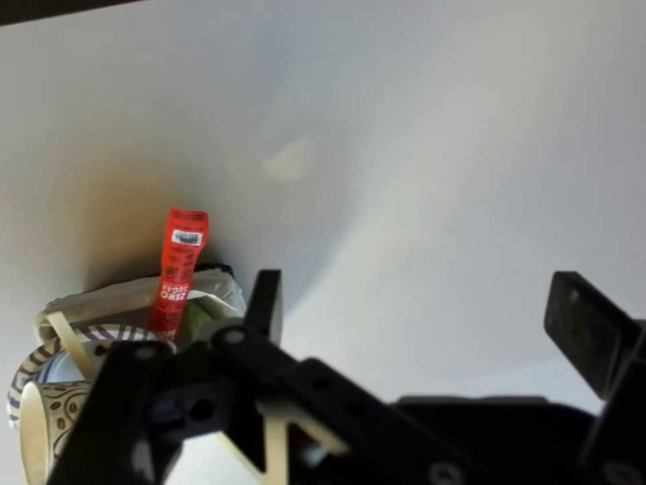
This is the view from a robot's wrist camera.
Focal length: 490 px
I'd like the distance from the camera to the spot at pixel (165, 358).
=> Estimated at 106 mm.
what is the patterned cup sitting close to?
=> it's next to a bowl with a blue and white checked rim.
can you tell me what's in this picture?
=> a robot gripper is over a pale surface, with a red packet, a patterned cup and a bowl with a checked rim grouped at the lower left.
is the red packet at (179, 269) behind the spot at pixel (624, 75) depth-wise
Answer yes or no.
=> No.
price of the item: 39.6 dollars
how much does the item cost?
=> it costs 39.6 dollars.
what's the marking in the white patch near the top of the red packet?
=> a black barcode
